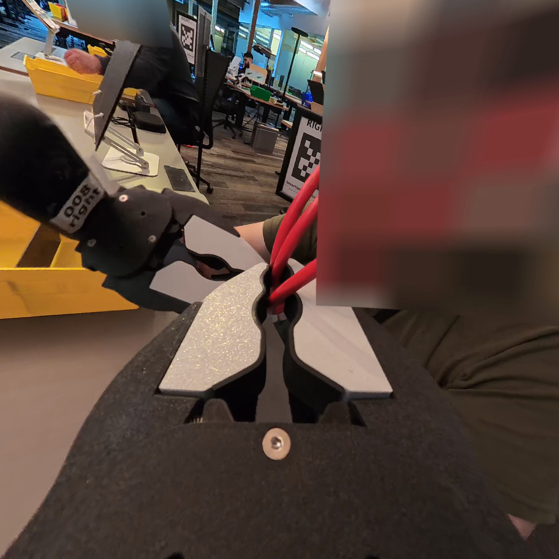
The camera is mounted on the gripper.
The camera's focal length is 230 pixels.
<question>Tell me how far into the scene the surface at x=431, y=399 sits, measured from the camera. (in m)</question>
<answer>It's 0.062 metres away.</answer>
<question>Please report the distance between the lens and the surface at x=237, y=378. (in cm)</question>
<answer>Somewhere near 6.7 centimetres.</answer>
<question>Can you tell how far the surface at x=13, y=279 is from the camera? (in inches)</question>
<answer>11.2 inches from the camera.</answer>
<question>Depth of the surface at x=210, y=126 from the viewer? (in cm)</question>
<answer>195.9 centimetres from the camera.</answer>
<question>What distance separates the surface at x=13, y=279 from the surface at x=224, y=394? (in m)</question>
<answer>Close to 0.381 metres.</answer>
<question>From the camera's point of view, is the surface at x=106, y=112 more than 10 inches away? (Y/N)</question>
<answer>Y</answer>
